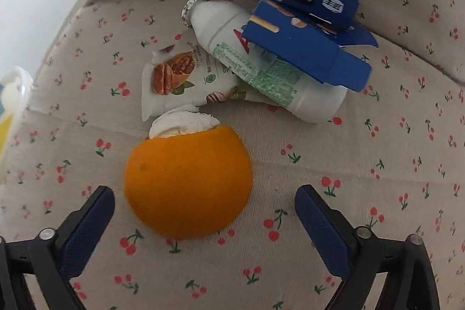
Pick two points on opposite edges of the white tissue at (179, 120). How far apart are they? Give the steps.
True size ≈ 3.3 cm
Edge pixels: (151, 125), (210, 115)
Size in the image = √((210 − 151)² + (125 − 115)²) = 60 px
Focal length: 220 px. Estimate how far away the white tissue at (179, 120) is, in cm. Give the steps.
Depth = focal length × true size ÷ size in the image = 220 × 3.3 ÷ 60 = 12.1 cm
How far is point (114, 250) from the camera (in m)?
0.113
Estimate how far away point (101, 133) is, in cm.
14.4
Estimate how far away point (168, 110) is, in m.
0.127
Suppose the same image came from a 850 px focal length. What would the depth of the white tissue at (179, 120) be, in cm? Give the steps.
Depth = focal length × true size ÷ size in the image = 850 × 3.3 ÷ 60 = 46.8 cm
